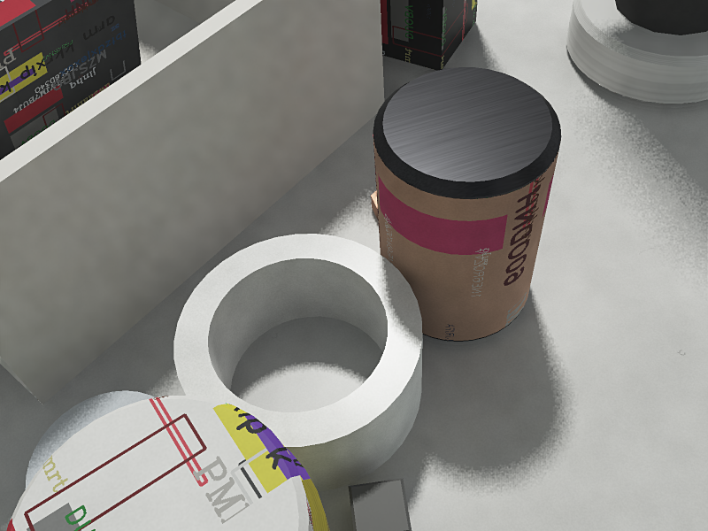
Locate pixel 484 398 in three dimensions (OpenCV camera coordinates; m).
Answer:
(0.060, 0.061, 0.340)

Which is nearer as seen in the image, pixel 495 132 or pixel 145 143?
pixel 495 132

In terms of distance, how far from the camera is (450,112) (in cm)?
29.6

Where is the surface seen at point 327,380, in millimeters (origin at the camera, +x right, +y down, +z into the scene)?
(-12, 55, 351)

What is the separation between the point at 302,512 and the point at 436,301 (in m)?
0.175

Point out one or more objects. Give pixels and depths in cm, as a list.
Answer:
- can (465, 195): 27.4 cm

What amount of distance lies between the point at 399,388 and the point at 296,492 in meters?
0.127

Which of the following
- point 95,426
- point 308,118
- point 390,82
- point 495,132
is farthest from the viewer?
point 390,82

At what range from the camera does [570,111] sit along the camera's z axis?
1.479 feet

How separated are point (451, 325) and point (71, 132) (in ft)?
0.599

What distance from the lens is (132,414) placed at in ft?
0.605

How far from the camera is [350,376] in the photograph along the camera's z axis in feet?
1.154

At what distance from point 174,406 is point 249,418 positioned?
19 mm

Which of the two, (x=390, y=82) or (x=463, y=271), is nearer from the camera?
(x=463, y=271)

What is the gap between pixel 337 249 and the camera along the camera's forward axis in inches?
13.27

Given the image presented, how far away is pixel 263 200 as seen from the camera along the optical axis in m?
0.412

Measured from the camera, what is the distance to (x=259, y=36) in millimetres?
345

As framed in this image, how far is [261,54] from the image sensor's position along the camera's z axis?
1.153 feet
